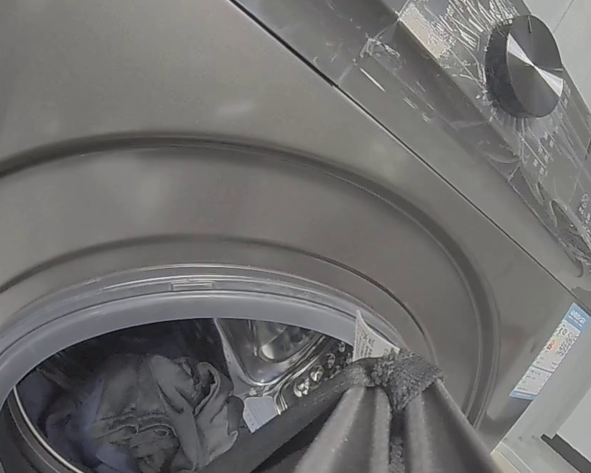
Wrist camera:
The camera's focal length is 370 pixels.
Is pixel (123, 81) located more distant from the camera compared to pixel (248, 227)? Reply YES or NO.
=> NO
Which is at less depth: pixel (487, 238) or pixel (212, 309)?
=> Pixel (212, 309) is nearer.
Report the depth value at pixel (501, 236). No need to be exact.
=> About 9 inches from the camera.
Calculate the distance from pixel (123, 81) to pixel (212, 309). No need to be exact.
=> Straight line: 4 inches.
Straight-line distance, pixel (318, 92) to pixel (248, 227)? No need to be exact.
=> About 3 inches apart.
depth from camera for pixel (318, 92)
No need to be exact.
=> I'd say 6 inches.
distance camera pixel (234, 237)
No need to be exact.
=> Approximately 7 inches.
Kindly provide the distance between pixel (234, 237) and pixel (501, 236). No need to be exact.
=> Looks like 6 inches.
